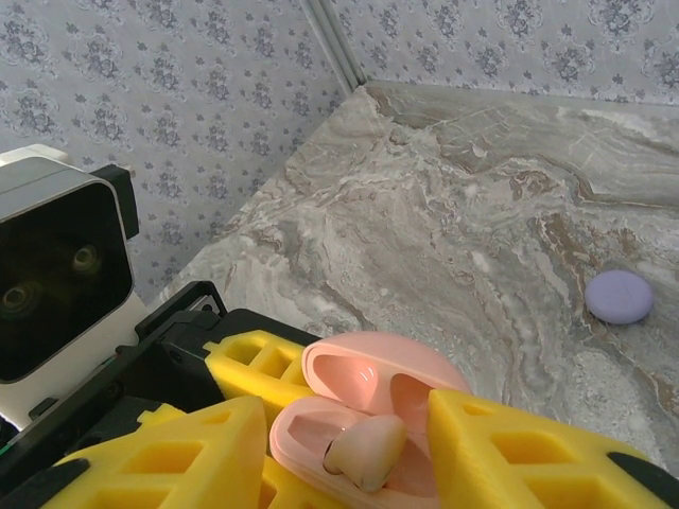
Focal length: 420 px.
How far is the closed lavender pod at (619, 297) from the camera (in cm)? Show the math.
Real span ≈ 5.0 cm
Endpoints: (619, 269), (619, 325)
Span in the image = 325 - 269 = 56 px
Depth = focal length × real span / span in the image = 420 × 5.0 / 56 = 37.5 cm
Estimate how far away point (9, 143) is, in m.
0.541
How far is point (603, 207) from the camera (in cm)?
42.8
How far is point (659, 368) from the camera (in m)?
0.325
